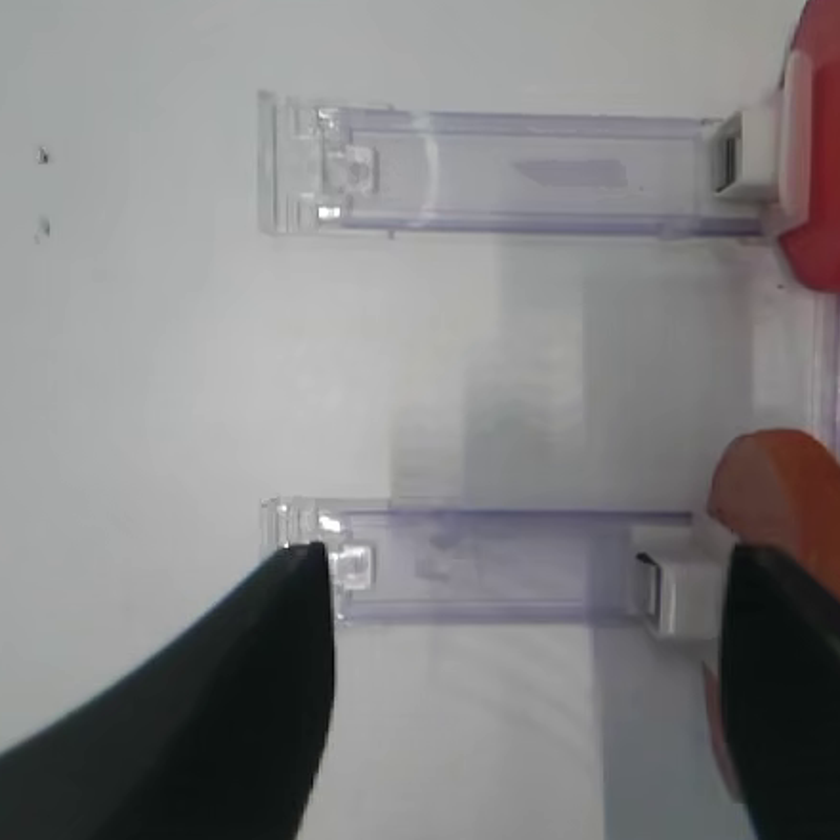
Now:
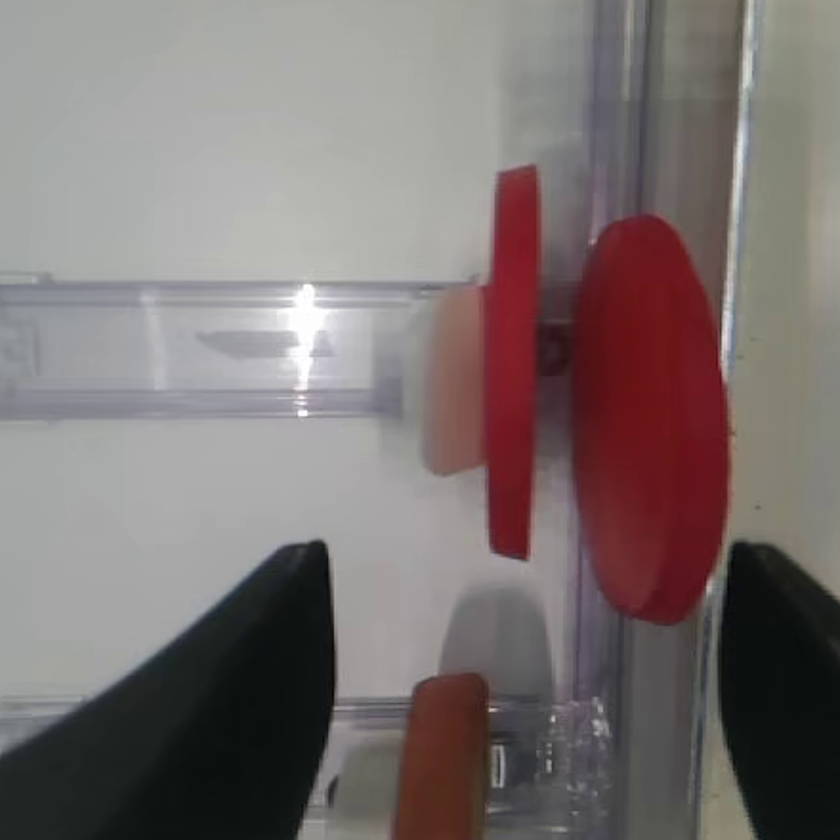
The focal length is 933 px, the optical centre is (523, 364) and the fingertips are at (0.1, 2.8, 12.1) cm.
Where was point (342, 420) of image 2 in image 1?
[633, 243]
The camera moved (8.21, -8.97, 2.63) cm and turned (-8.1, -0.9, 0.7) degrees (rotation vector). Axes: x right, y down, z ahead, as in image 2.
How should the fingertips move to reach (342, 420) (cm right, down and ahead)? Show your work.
Match in image 1: (633, 243)
Lens distortion: small
Corrected for the turn = (633, 243) rotated by (8.1, 0.9, -0.7) degrees = (649, 104)
Shift in y = 104 - 420 = -316 px
Pixels from centre = 104 - 364 = -260 px
Depth = (focal length × move down - pixels from centre × move ahead) / shift = (933 × (-8.97) - (-260) × 2.63) / (-316) = (-8369.01 - (-683.8)) / (-316) = -7685.21 / (-316) = 24.3 cm
Right of the camera = (x - centre x) × depth / focal length = (342 - 523) × 24.3 / 933 = -4.7 cm
Down from the camera = (y - centre y) × depth / focal length = (420 - 364) × 24.3 / 933 = 1.5 cm
Offset = (right, down, depth) - fingertips = (-4.7, 1.5, 24.3) - (0.1, 2.8, 12.1) = (-4.8, -1.3, 12.2) cm
Between the fingers? no
